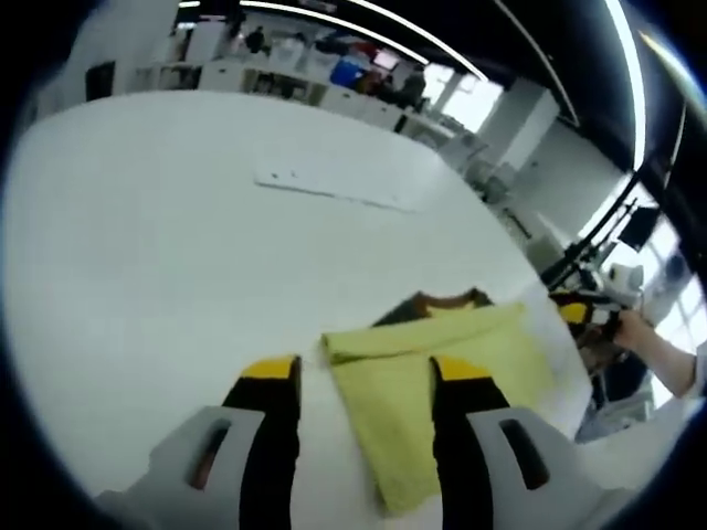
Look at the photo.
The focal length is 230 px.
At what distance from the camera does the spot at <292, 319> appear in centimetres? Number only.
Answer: 20.1
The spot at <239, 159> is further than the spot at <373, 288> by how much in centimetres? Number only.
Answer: 6.1
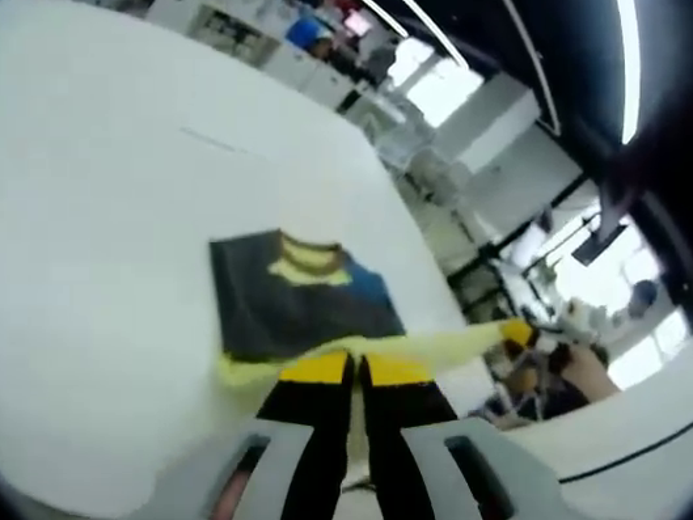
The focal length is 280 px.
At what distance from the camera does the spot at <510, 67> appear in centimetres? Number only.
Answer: 333.1
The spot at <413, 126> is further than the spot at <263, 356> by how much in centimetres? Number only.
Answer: 198.6
